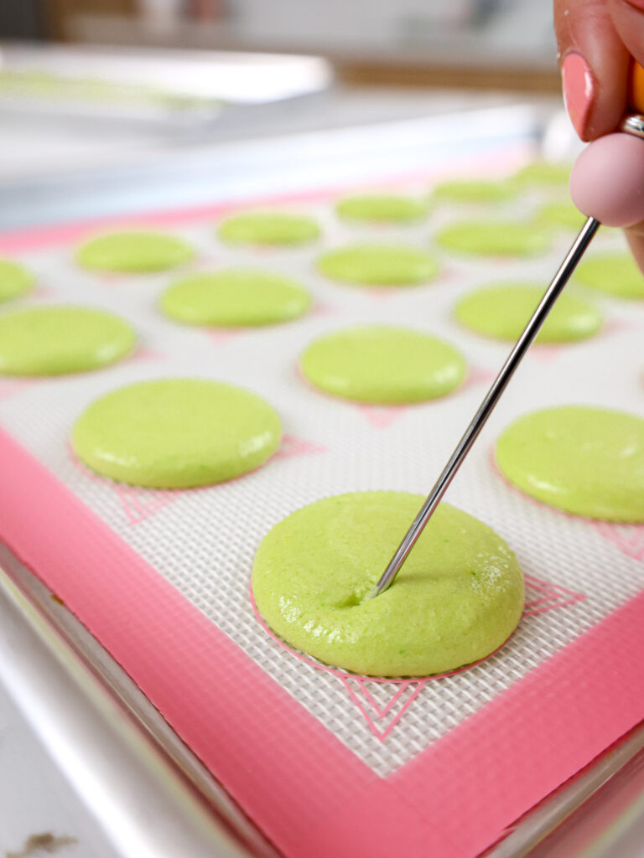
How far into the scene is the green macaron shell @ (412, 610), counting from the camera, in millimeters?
170 millimeters.
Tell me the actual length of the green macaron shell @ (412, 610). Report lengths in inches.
1.6 inches.
